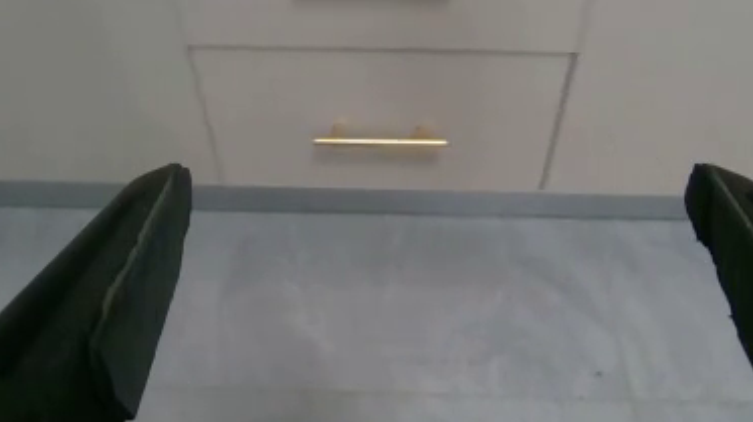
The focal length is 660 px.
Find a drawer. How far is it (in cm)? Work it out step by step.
Position in the image: (475, 97)
Endpoints: (211, 117), (554, 123)
Size in pixels = sqrt((554 - 211)**2 + (123 - 117)**2) = 343 px
Physical size ~ 40.4 cm
Distance = focal length * physical size / size in pixels = 660 * 40.4 / 343 = 77.7 cm
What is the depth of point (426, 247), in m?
0.832
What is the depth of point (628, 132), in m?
0.784
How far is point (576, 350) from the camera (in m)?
0.736
